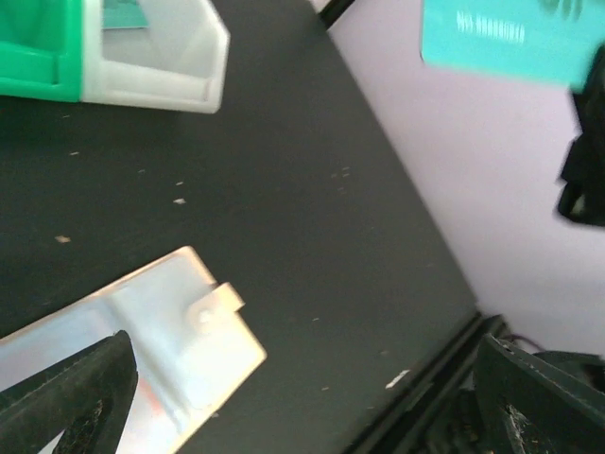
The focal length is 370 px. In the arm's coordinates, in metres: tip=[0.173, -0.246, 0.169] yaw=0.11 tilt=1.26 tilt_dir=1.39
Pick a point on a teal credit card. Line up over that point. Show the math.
Teal credit card: pixel (536, 40)
Going straight down, the gripper lands at: (94, 443)
Gap right in the image ~ 0.021 m
Gap up in the image ~ 0.082 m
Image right, in the arm's axes = (cos(yaw), sin(yaw)) = (cos(0.11), sin(0.11)) = (0.994, 0.110)
Image up, in the arm's axes = (-sin(yaw), cos(yaw)) = (-0.110, 0.994)
Move = gap right * image right + gap up * image up = 0.021 * (0.994, 0.110) + 0.082 * (-0.110, 0.994) = (0.012, 0.084) m
Goal = tip + move = (0.173, -0.246) + (0.012, 0.084) = (0.185, -0.162) m
Distance to move = sqrt(0.012**2 + 0.084**2) = 0.085 m
Lined up before moving (within 0.02 m)? 0.085 >= 0.02, so no
